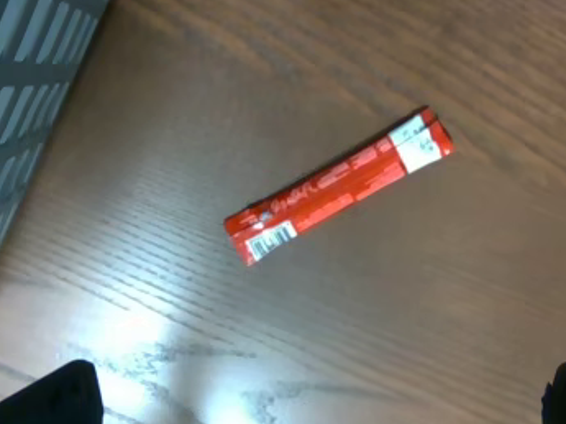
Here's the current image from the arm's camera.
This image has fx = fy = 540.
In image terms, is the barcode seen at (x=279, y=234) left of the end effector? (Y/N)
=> Y
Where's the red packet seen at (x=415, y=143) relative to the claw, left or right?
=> Right
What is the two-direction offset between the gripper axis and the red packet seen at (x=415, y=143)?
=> 6.4 cm right / 4.9 cm down
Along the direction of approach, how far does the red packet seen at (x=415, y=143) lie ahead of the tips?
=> ~26.3 cm
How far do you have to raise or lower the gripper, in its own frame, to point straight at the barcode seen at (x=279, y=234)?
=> 10.4 cm down
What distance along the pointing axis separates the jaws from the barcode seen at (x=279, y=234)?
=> ~23.9 cm
